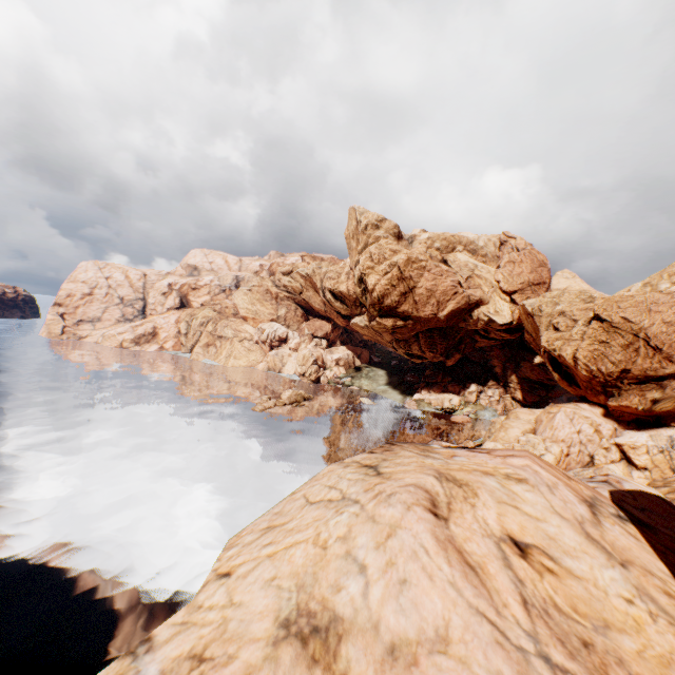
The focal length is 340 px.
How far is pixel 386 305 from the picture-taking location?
2611 inches

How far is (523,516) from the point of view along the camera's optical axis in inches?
271

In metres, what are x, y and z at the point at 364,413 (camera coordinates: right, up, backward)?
(5.38, -15.31, -67.56)

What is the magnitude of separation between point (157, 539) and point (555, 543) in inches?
1170

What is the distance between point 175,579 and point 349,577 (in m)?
24.7

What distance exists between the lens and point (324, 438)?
5209 centimetres

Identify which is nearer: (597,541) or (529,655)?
(529,655)

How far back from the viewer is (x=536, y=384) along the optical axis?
77688 millimetres

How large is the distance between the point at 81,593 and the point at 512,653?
27683 mm

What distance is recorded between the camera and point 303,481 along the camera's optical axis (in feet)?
126

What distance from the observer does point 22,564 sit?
74.6 feet

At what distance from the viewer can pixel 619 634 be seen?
5016 millimetres

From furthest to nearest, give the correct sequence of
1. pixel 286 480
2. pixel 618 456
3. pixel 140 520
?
pixel 618 456
pixel 286 480
pixel 140 520

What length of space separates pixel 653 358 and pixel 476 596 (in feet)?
157

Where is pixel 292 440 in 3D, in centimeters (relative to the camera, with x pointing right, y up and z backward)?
(-660, -1514, -4969)

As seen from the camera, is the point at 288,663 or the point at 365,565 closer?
the point at 288,663

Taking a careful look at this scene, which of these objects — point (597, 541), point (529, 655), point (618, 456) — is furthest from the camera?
point (618, 456)

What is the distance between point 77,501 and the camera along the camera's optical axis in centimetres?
2995

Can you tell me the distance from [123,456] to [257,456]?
596 inches

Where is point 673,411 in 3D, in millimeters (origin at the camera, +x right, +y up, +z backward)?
(38382, -8496, -38562)

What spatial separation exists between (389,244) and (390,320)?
15442 millimetres

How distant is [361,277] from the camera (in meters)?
70.4

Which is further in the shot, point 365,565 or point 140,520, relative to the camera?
point 140,520
